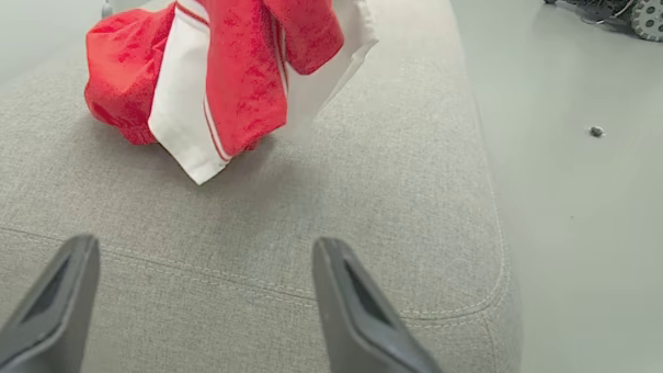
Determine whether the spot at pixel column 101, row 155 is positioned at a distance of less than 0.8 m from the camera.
yes
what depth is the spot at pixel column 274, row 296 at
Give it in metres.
Looks like 0.354 m.
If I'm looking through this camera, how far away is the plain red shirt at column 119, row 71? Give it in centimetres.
Depth: 37.2 cm.
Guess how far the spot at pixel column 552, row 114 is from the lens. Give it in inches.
Around 62.2 in.
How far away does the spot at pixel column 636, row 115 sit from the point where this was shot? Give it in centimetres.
166.3 cm or so.
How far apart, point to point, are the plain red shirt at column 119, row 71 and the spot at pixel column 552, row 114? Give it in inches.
Close to 55.2 in.
